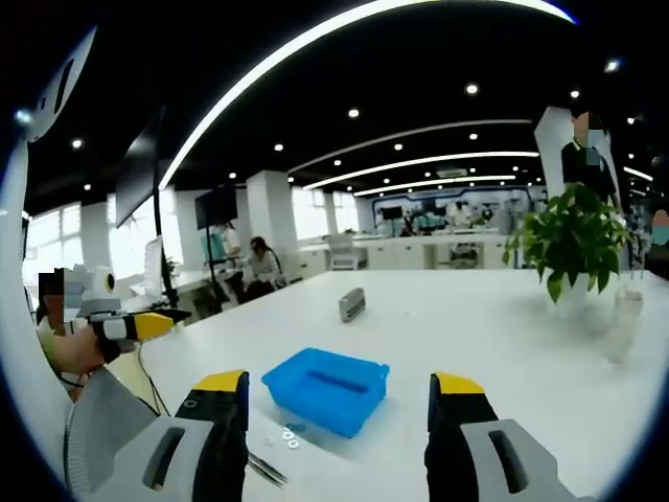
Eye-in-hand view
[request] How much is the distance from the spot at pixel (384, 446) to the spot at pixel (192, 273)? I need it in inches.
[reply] ~127.6 in
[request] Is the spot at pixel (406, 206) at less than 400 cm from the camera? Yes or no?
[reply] No
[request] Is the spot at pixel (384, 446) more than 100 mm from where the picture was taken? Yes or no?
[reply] Yes
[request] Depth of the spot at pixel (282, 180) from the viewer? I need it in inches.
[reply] ~169.8 in
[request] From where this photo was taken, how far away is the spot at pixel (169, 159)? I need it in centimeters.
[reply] ~252.1 cm
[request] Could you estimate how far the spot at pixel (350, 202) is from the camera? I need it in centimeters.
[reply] ~549.7 cm
